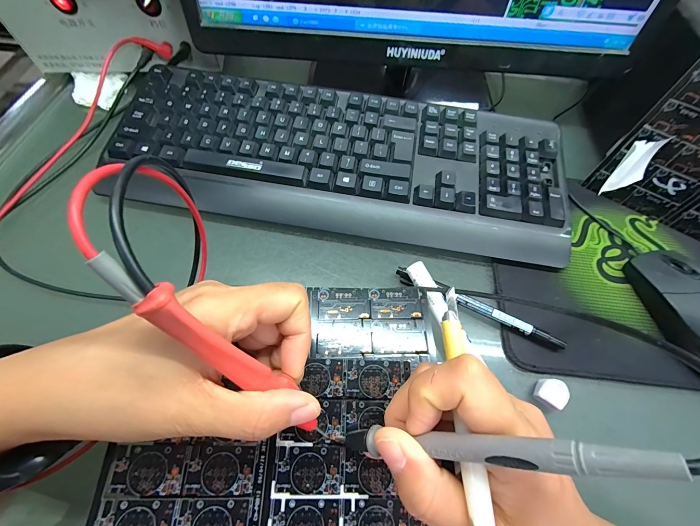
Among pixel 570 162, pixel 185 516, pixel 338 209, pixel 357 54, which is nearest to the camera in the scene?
pixel 185 516

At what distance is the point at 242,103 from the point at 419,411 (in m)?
0.32

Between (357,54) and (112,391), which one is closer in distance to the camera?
(112,391)

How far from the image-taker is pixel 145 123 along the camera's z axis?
30.1cm

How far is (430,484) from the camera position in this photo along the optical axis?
122 millimetres

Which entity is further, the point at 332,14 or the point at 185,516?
the point at 332,14

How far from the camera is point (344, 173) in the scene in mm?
284

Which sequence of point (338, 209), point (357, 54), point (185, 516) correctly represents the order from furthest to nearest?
point (357, 54) > point (338, 209) > point (185, 516)

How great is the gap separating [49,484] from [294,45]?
40.2 cm

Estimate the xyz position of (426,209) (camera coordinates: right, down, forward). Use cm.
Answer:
(7.0, -4.8, 27.9)

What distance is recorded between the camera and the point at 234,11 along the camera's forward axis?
28.7 cm

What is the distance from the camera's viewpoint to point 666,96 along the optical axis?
256mm

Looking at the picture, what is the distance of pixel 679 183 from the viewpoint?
285 millimetres

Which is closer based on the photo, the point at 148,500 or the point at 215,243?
the point at 148,500

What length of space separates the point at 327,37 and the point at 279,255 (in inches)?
8.67

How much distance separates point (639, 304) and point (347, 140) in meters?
0.30

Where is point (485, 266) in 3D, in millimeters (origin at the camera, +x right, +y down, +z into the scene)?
(125, 3, 282)

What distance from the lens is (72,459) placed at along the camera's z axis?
0.643ft

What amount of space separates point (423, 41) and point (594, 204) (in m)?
0.24

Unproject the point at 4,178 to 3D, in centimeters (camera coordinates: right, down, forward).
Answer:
(-32.6, -7.9, 29.0)

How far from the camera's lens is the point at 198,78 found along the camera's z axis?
321 millimetres

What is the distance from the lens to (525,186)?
11.18 inches

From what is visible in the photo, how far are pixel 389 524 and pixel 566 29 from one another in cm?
41.8
